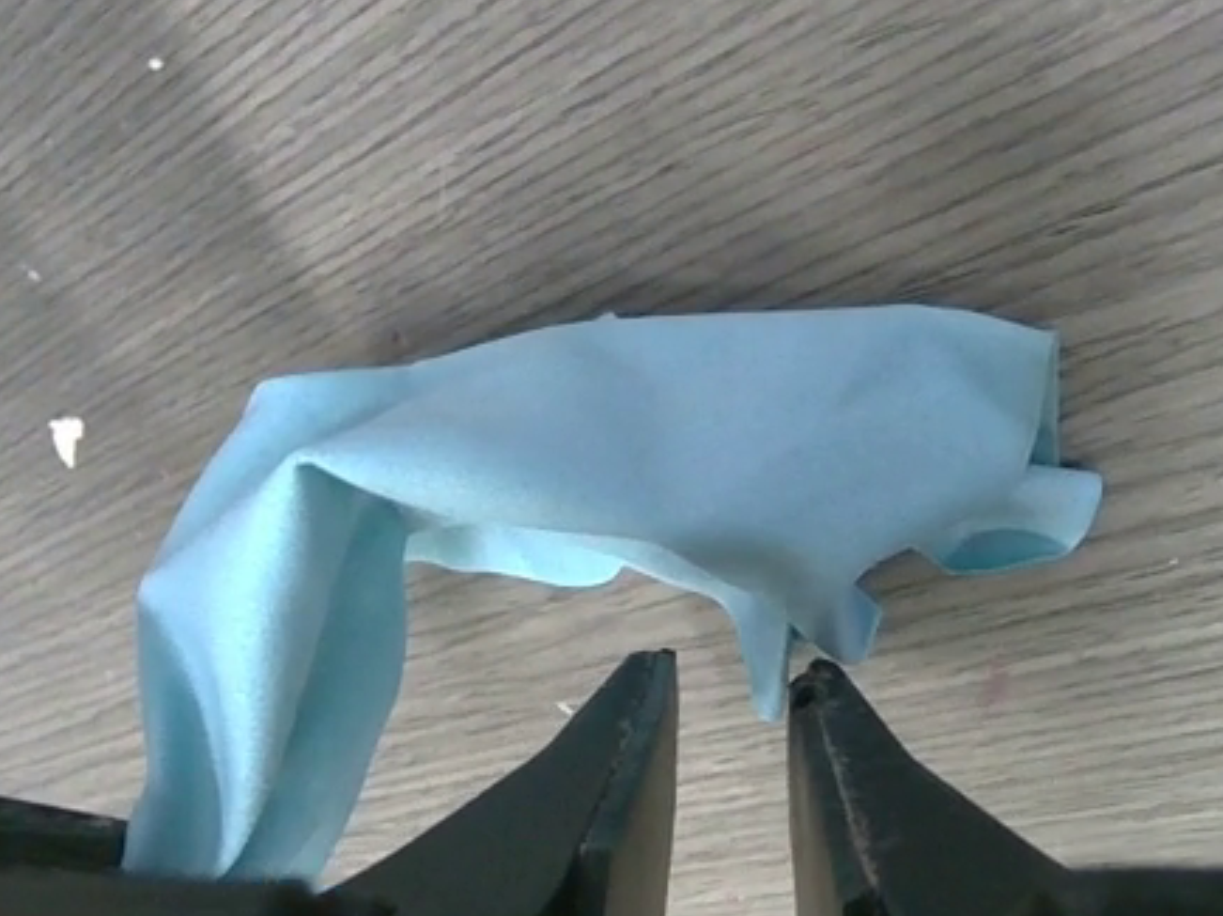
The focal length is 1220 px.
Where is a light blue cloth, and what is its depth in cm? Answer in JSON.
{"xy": [734, 452], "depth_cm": 12.7}
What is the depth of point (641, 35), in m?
0.130
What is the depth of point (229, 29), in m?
0.148
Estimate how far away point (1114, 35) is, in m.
0.114
